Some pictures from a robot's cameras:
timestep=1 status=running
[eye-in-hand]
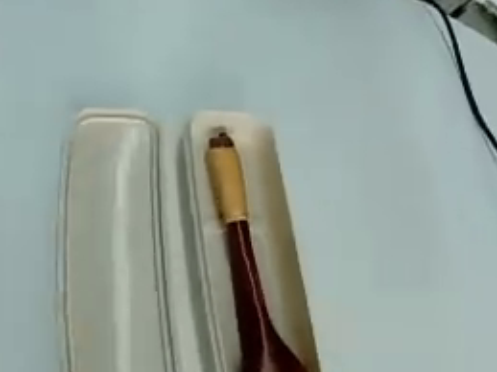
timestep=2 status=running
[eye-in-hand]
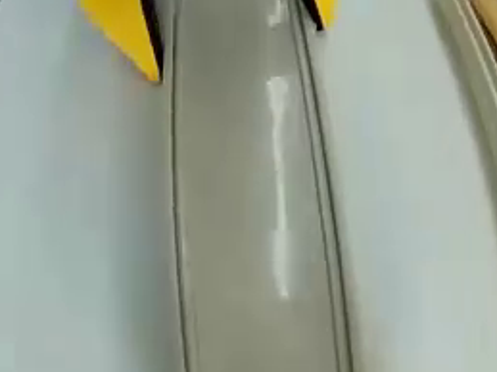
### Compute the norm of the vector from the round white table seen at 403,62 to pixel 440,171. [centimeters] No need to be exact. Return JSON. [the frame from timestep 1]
{"answer_cm": 13}

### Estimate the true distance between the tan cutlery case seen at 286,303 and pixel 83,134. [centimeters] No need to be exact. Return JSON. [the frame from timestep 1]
{"answer_cm": 15}

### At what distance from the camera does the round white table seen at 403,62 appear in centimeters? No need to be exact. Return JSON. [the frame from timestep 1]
{"answer_cm": 39}

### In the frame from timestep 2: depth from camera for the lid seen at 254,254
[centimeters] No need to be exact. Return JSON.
{"answer_cm": 13}

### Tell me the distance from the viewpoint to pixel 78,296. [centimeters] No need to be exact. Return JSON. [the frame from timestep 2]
{"answer_cm": 13}

